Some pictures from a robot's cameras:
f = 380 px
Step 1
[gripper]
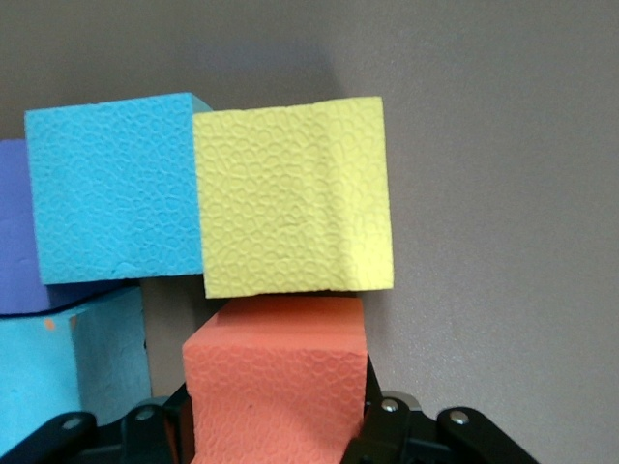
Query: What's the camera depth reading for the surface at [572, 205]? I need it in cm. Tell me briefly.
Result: Approximately 16.9 centimetres.
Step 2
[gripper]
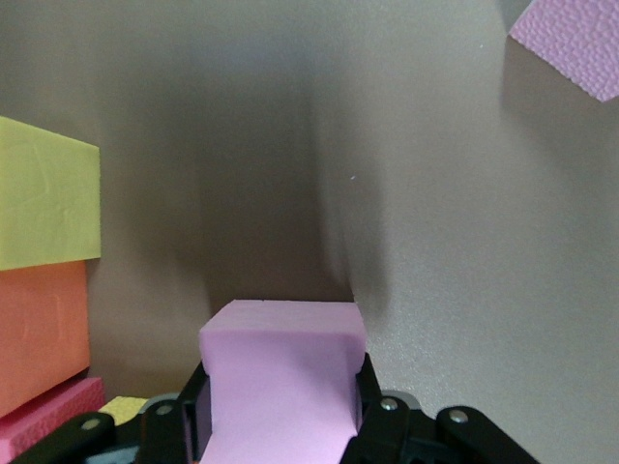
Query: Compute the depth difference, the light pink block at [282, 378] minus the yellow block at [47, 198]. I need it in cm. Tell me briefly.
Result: That's about -2.9 centimetres.
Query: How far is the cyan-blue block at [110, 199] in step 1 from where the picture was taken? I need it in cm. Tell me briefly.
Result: About 12.0 centimetres.
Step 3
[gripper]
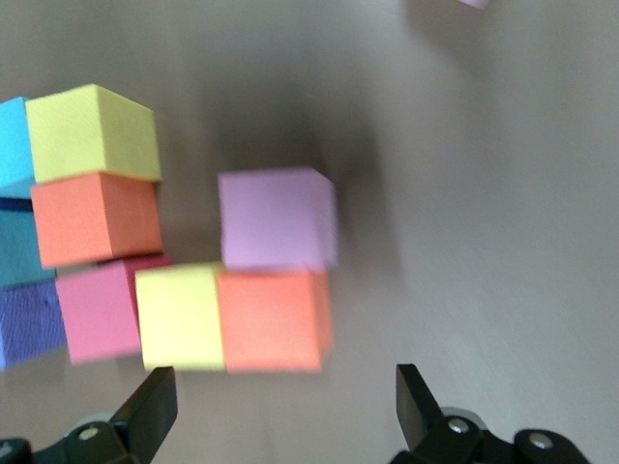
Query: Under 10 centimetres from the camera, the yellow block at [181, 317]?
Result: nope
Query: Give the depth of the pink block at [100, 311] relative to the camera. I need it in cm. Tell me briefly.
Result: It's about 25.4 centimetres away.
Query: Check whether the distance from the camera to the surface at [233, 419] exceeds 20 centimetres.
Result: yep
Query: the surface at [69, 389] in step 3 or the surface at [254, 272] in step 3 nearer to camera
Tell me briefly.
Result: The surface at [254, 272] in step 3 is the nearer one.
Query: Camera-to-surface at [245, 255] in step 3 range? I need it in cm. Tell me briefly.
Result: 22.7 centimetres or so.
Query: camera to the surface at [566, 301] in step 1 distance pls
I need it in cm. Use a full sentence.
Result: The camera is 17.1 centimetres from the surface at [566, 301] in step 1.
